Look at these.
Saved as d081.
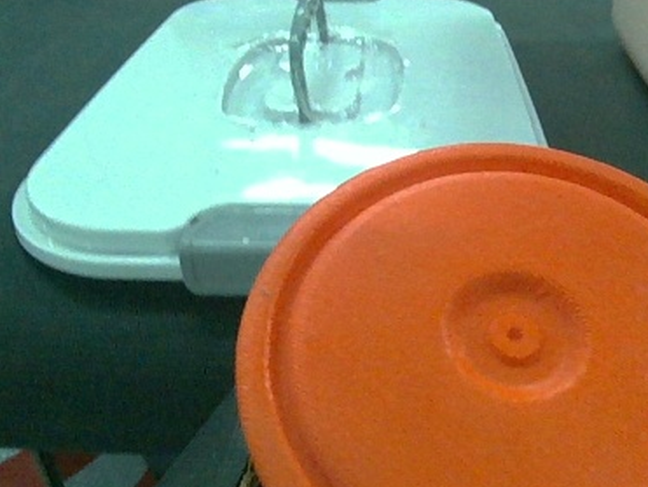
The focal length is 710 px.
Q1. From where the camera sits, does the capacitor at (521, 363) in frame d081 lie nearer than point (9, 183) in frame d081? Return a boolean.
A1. True

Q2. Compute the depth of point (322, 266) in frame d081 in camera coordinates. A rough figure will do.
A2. The depth of point (322, 266) in frame d081 is 7 cm.

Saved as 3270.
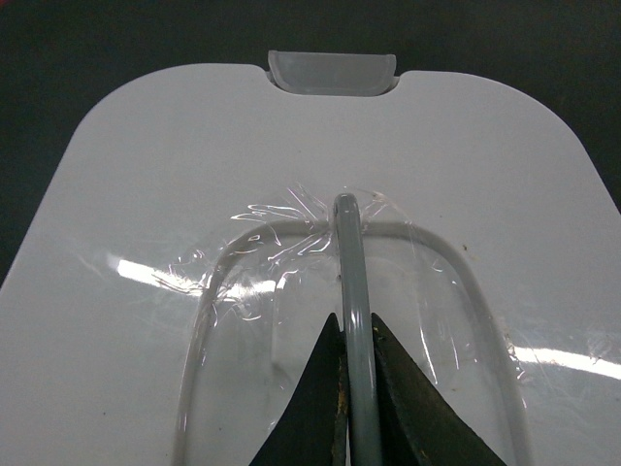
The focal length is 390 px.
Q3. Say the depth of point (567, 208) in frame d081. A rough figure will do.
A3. The camera sees point (567, 208) in frame d081 at a depth of 7 cm.

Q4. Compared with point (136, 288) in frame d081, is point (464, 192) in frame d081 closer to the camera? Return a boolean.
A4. True

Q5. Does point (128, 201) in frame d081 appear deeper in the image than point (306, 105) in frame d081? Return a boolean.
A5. False

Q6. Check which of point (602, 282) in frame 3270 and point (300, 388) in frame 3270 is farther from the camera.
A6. Of point (602, 282) in frame 3270 and point (300, 388) in frame 3270, the one with the larger depth is point (602, 282) in frame 3270.

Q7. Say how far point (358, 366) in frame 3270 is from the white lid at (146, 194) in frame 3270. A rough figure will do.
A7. The 3D distance between point (358, 366) in frame 3270 and the white lid at (146, 194) in frame 3270 comes to 11 cm.

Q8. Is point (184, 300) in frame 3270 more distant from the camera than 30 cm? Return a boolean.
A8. False

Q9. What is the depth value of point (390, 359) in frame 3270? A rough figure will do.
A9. The estimated depth of point (390, 359) in frame 3270 from the camera is 8 cm.

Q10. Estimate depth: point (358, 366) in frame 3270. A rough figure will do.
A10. From where the picture was taken, point (358, 366) in frame 3270 is about 8 cm away.

